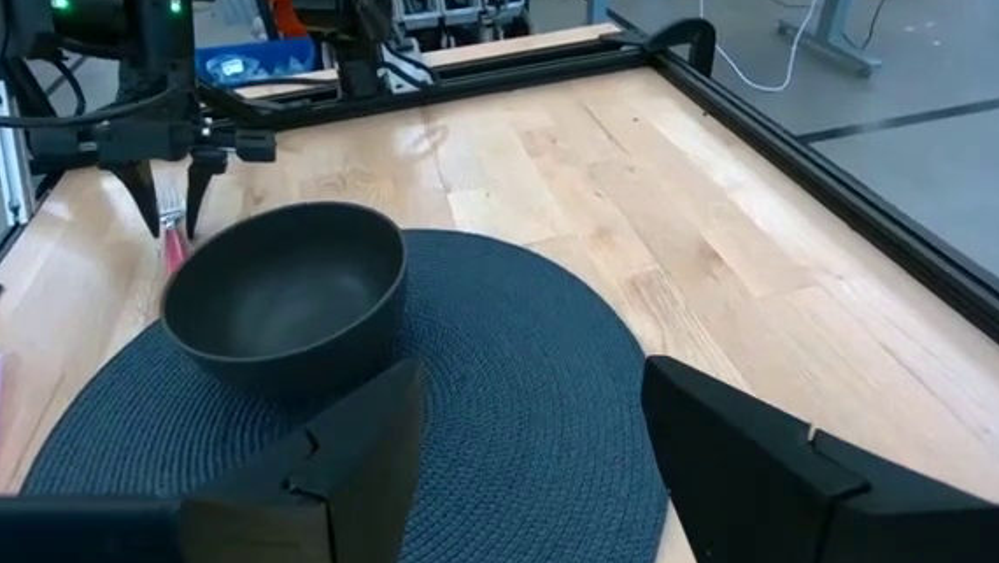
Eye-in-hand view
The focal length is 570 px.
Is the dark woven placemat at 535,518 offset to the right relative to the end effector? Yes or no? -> yes
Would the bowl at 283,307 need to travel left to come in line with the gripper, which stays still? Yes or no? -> no
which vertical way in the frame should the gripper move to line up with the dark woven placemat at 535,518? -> down
